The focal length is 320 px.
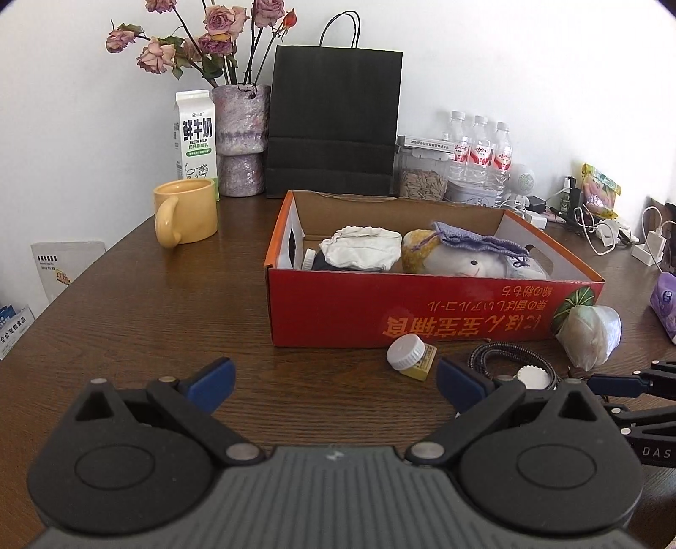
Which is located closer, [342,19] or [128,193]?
[342,19]

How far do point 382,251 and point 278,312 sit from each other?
0.124 m

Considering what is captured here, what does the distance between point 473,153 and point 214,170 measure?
56.6cm

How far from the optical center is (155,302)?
0.281 m

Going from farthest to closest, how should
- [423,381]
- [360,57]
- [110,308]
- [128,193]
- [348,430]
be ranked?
[128,193], [360,57], [110,308], [423,381], [348,430]

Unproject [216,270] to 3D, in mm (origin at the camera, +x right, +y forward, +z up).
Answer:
(-138, 347, 14)

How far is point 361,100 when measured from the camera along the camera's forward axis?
532 millimetres

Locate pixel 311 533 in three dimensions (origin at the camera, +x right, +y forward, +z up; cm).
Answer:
(-0.4, 3.6, -3.7)

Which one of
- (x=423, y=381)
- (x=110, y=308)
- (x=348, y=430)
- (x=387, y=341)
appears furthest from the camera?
(x=110, y=308)

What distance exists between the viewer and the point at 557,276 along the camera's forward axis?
305mm

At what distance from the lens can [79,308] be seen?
0.256m

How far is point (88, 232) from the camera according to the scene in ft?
2.426

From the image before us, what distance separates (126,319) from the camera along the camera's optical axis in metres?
0.255

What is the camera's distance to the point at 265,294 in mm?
310

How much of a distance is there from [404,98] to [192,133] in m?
0.463

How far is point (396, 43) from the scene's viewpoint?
55.0 cm

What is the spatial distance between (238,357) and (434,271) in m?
0.194

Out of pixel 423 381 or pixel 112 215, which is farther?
pixel 112 215

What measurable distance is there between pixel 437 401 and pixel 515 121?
755mm

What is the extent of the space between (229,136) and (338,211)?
312mm

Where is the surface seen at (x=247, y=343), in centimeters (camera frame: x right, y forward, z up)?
(-7.1, 24.5, -4.9)

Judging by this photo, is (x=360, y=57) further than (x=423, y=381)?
Yes

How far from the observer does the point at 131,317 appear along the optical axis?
10.10 inches
